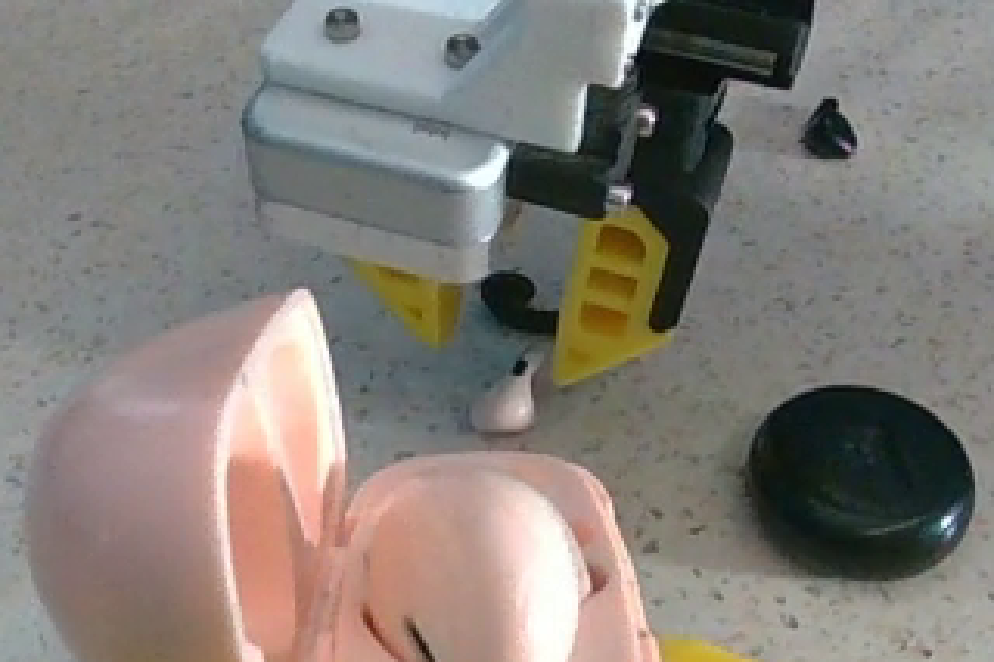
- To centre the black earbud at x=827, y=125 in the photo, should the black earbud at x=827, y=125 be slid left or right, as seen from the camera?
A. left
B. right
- A
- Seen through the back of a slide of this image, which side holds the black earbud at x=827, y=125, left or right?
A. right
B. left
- B
